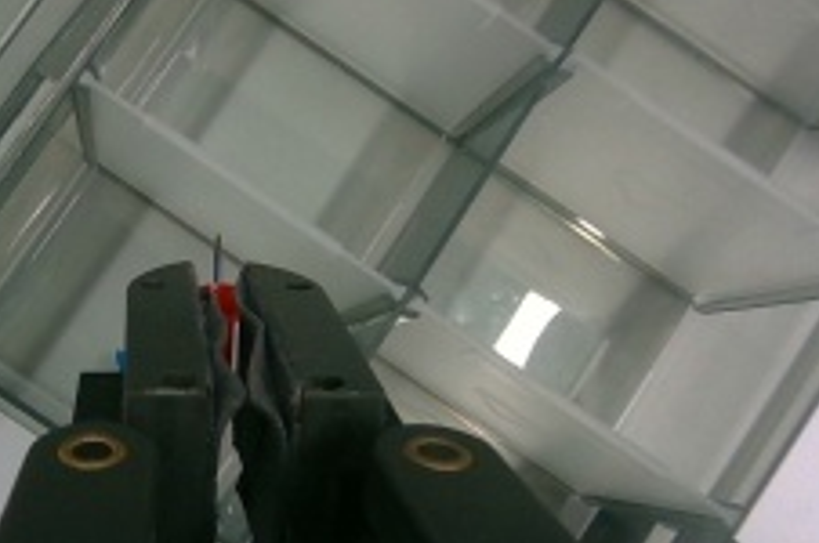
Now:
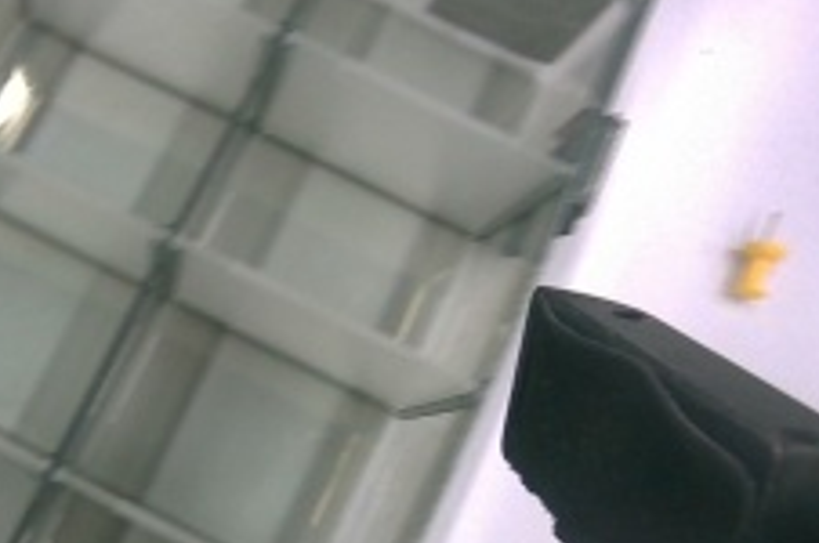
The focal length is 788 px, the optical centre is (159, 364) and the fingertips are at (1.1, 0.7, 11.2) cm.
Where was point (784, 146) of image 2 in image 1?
out of view
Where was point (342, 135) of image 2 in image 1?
out of view
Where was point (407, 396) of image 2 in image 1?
[735, 282]
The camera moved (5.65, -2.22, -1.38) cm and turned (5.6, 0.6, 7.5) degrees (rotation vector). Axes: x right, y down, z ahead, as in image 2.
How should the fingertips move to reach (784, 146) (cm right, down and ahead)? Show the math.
Same point in image 1: out of view, so can't triangulate
Depth by eye: about 20.0 cm
Right of the camera: about 16.1 cm
Down from the camera: about -5.6 cm
Offset = (right, down, depth) - fingertips = (16.1, -5.6, 20.0) - (1.1, 0.7, 11.2) = (15.0, -6.3, 8.8) cm
Would the fingertips close on that exact spot? no
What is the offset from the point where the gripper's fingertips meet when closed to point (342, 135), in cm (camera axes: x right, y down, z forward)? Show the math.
Same point in image 1: out of view, so can't triangulate
Depth by eye: about 17.8 cm
Right of the camera = (x - centre x) * depth / focal length = (342 - 159) * 17.8 / 788 = 4.1 cm
Down from the camera = (y - centre y) * depth / focal length = (135 - 364) * 17.8 / 788 = -5.2 cm
Offset = (right, down, depth) - fingertips = (4.1, -5.2, 17.8) - (1.1, 0.7, 11.2) = (3.0, -5.9, 6.6) cm
Would the fingertips close on that exact spot? no
